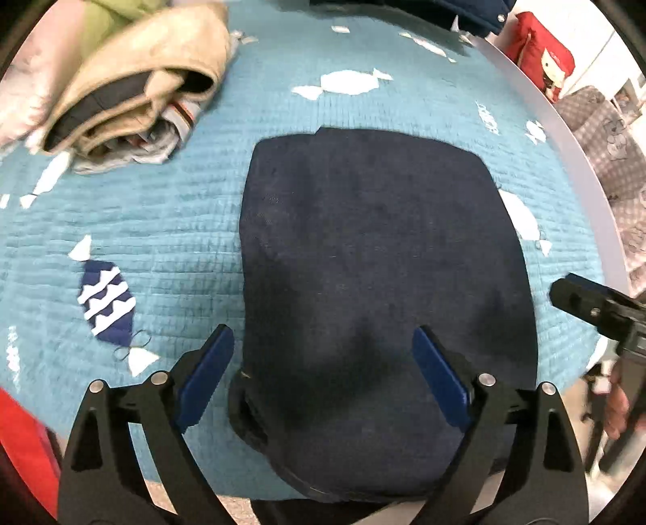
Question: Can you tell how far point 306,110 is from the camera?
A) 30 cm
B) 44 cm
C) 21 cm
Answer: A

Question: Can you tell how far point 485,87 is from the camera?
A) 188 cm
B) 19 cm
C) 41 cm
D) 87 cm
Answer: C

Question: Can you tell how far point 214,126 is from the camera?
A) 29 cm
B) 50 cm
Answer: A

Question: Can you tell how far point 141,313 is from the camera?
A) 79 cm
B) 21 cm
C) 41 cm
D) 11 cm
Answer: B

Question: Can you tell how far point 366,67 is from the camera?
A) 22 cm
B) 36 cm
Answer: B

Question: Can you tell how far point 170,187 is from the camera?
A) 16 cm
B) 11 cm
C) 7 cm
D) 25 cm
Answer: D

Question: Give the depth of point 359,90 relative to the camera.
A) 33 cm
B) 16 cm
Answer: A

